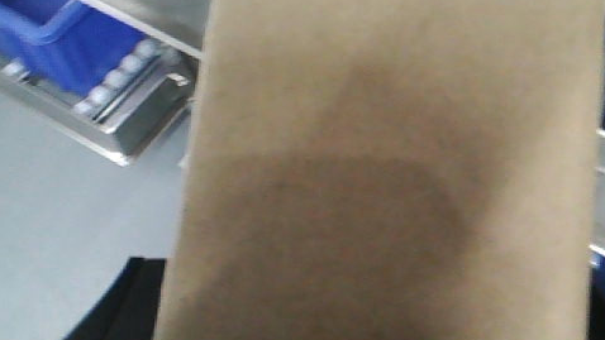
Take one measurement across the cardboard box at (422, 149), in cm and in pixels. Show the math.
Physical size ≈ 5.3 cm
Endpoints: (194, 136), (595, 159)
Size in pixels = √((595 − 194)² + (159 − 136)²) = 402 px
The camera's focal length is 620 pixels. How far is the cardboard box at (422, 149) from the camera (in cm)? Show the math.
Distance from the camera = focal length × physical size ÷ size in pixels = 620 × 5.3 ÷ 402 = 8.2 cm
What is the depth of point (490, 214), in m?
0.079
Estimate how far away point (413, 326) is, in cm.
7.7
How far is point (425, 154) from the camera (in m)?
0.079
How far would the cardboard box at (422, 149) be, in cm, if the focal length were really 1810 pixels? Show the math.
Distance from the camera = focal length × physical size ÷ size in pixels = 1810 × 5.3 ÷ 402 = 23.9 cm
